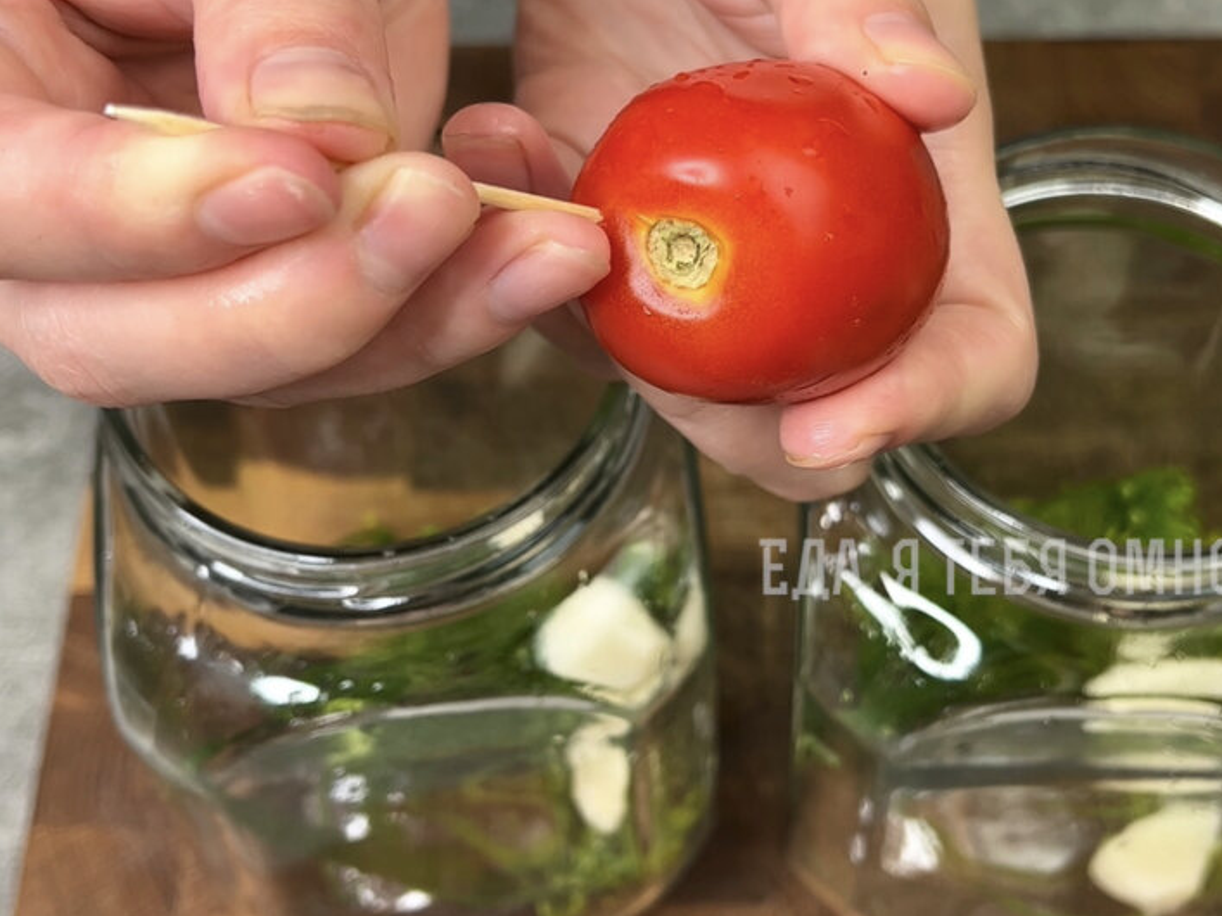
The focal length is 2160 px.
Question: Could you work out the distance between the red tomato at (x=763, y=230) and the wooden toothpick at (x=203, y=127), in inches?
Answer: 2.6 inches.

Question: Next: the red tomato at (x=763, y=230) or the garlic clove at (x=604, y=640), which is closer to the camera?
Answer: The red tomato.

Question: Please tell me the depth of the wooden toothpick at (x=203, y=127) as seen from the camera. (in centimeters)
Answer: 24.7 centimeters.

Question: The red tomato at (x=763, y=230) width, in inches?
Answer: 1.8 inches.

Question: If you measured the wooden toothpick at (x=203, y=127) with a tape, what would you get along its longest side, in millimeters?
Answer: 58 millimeters.

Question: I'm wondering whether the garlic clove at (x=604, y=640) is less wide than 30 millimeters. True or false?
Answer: True.

